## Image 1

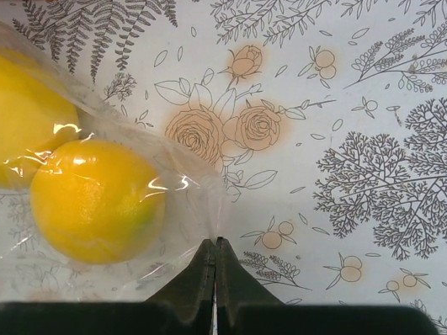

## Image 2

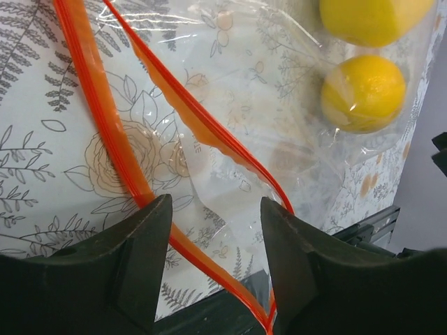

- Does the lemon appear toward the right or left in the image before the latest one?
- Left.
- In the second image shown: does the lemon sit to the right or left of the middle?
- Right.
